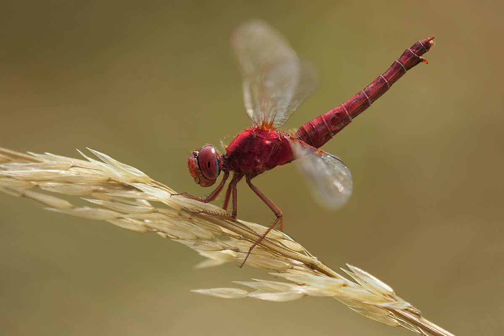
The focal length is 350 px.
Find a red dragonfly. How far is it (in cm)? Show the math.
Location: (274, 109)
Edge pixels: (199, 200), (433, 37)
Apparent size = √((433 - 199)² + (200 - 37)²) = 285 px
Physical size ≈ 3.5 cm
Depth = focal length × physical size / apparent size = 350 × 3.5 / 285 = 4.3 cm
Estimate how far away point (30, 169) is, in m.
0.03
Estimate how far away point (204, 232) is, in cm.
3.2
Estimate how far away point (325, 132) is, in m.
0.04
